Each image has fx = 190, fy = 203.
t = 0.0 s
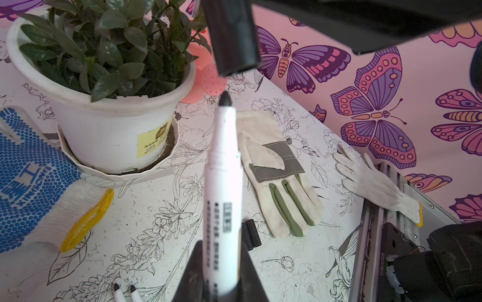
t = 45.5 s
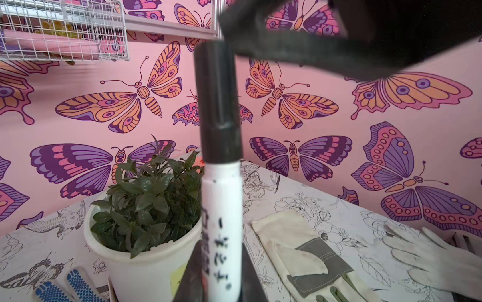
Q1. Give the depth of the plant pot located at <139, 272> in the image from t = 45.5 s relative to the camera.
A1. 215 mm

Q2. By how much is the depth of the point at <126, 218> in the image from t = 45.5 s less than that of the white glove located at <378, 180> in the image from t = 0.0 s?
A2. 289 mm

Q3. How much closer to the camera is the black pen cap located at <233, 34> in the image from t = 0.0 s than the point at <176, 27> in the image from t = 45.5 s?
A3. 477 mm

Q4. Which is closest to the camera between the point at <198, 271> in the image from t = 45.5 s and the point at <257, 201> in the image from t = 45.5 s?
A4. the point at <198, 271> in the image from t = 45.5 s

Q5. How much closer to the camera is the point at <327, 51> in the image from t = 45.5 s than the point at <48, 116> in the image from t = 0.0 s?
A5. 175 mm

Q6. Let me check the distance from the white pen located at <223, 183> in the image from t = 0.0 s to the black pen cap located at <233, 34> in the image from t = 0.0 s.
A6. 41 mm

